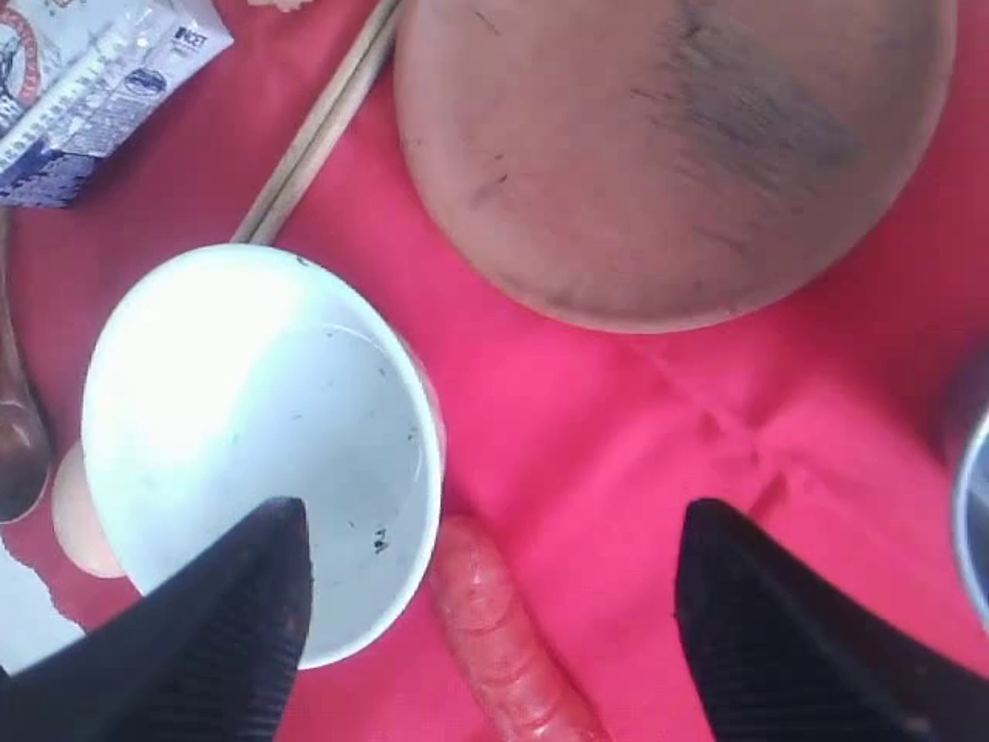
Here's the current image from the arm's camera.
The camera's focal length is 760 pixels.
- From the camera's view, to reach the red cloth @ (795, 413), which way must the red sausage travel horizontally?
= right
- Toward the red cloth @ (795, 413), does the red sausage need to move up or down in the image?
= up
